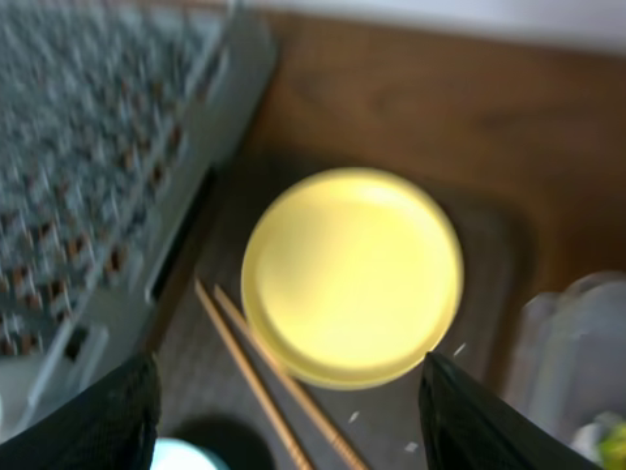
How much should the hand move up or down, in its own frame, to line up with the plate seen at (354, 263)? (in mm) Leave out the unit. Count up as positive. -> -111
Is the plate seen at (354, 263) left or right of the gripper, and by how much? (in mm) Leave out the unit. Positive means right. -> 61
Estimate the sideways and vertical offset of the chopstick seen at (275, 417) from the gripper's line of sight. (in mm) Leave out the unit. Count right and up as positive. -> (-8, -216)
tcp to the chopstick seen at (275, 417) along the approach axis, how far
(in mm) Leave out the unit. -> 186
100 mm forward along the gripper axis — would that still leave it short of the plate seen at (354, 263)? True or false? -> True.
